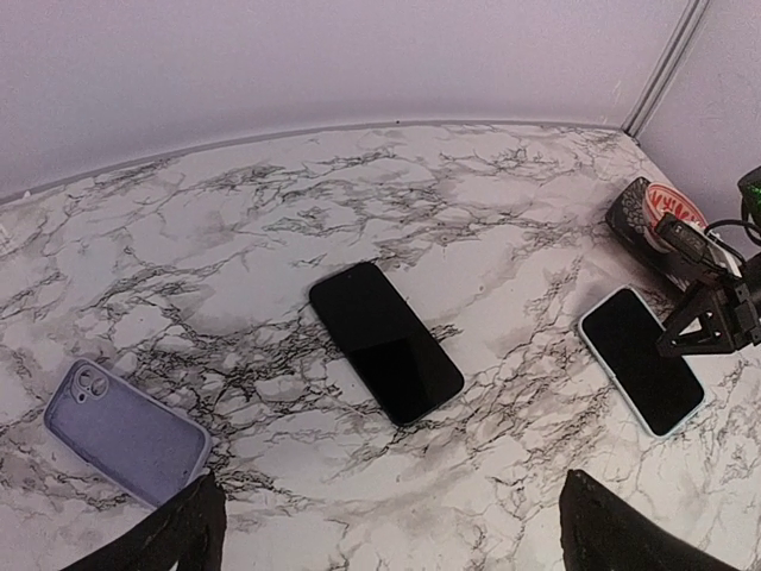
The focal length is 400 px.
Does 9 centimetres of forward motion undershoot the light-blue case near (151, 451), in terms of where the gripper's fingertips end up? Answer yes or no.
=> Yes
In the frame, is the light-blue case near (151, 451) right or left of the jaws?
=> Left
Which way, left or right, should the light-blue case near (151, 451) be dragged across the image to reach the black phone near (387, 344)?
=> Right
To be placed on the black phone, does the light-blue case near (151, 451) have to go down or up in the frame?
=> Up
